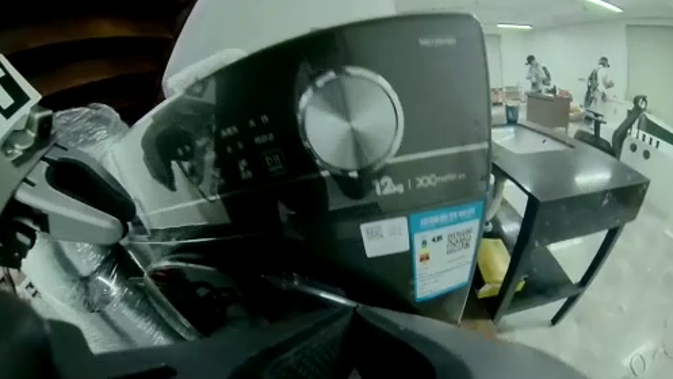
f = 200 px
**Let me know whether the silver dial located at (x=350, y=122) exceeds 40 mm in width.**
Yes

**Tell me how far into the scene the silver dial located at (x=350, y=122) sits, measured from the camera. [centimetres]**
Around 11.6 cm

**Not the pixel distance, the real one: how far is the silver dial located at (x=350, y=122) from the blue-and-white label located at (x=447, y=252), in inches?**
Around 5.8 in

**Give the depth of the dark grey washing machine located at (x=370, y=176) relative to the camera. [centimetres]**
Around 14.7 cm

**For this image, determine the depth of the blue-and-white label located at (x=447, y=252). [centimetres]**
Around 18.3 cm

